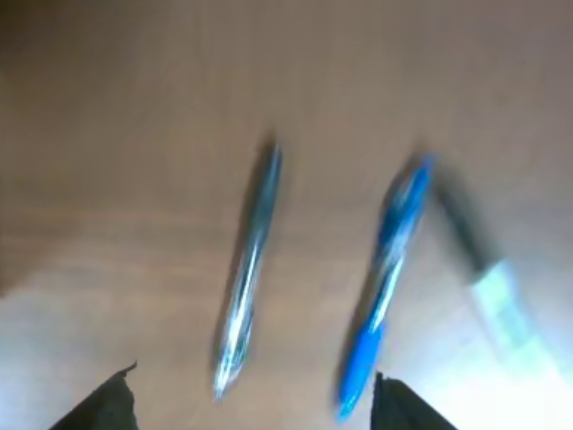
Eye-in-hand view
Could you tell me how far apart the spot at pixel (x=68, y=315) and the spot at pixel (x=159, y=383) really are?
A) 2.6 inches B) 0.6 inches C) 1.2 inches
A
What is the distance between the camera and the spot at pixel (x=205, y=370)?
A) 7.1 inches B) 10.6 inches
B
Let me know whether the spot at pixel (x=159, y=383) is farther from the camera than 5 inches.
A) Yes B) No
A
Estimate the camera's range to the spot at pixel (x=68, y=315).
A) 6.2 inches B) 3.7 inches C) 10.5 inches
C
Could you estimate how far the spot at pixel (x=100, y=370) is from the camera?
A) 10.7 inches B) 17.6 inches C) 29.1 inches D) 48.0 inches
A
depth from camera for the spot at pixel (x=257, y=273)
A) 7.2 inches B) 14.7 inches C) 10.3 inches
C
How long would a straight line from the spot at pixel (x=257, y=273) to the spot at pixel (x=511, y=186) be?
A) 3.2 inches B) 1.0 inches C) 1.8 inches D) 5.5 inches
D
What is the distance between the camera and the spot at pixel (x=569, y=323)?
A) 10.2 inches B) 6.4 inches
A
